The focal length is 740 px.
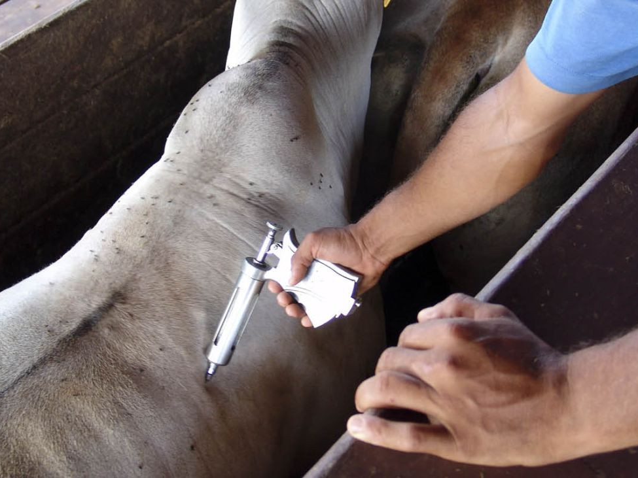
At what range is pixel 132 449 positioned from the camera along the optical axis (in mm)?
979

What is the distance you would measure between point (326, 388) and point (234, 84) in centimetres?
61

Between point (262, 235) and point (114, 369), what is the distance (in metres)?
0.36

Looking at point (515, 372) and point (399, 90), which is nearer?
point (515, 372)

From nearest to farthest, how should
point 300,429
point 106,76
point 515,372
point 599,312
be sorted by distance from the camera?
point 515,372 < point 599,312 < point 300,429 < point 106,76

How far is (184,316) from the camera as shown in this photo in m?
1.11

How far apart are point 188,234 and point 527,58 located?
58 cm

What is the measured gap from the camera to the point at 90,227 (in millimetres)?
1852

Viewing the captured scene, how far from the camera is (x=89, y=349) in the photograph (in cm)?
102

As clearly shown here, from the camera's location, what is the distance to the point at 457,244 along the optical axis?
1.69 metres

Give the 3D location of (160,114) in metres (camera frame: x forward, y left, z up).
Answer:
(1.88, 0.40, 0.32)

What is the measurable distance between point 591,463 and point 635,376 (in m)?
0.15

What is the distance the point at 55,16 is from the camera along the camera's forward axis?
152 cm

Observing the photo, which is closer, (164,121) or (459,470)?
(459,470)

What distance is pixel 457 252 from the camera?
5.58 ft

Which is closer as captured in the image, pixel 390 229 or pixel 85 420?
pixel 85 420

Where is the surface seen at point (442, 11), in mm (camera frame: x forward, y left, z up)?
(1843, -307, 568)

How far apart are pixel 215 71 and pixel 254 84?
569 millimetres

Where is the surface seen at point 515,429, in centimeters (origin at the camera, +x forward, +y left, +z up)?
(68, -18, -18)

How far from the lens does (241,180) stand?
1.31m

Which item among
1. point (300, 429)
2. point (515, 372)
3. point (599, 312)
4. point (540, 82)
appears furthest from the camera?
point (300, 429)

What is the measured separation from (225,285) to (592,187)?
0.57 m

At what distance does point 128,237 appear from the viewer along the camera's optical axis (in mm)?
1170
